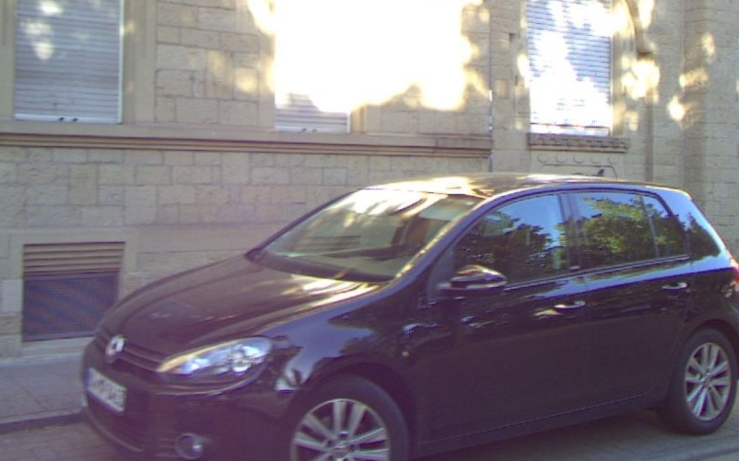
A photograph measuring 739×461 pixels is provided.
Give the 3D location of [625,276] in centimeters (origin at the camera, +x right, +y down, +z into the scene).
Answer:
(142, 24, 529)

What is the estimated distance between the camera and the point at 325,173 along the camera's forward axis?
811 cm

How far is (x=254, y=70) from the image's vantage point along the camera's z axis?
7690mm

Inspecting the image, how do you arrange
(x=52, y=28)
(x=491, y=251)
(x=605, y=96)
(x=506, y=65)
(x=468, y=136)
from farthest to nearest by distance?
1. (x=605, y=96)
2. (x=506, y=65)
3. (x=468, y=136)
4. (x=52, y=28)
5. (x=491, y=251)

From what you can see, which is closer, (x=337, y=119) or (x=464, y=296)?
(x=464, y=296)

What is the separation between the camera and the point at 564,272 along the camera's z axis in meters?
5.02

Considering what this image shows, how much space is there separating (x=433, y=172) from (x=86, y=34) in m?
3.55

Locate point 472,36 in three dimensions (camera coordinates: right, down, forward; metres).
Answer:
(1.01, -1.87, 9.04)

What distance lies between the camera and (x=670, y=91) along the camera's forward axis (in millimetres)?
11319

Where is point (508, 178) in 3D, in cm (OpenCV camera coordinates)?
(148, -56, 1000)

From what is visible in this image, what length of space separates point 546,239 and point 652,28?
691 centimetres

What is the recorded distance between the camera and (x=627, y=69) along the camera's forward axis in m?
11.0

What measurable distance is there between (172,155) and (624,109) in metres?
5.99

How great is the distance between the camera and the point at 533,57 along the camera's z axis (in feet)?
34.1

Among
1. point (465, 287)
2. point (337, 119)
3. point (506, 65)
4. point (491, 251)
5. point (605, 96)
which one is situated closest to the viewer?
point (465, 287)

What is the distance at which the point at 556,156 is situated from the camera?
10383 millimetres

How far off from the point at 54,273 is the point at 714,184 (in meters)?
8.06

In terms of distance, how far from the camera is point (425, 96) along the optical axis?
8.74 meters

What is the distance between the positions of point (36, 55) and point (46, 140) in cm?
69

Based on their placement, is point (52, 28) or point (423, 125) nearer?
point (52, 28)

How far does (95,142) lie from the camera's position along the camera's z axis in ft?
22.5

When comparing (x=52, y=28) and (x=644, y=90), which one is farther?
(x=644, y=90)

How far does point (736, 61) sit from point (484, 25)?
460 centimetres
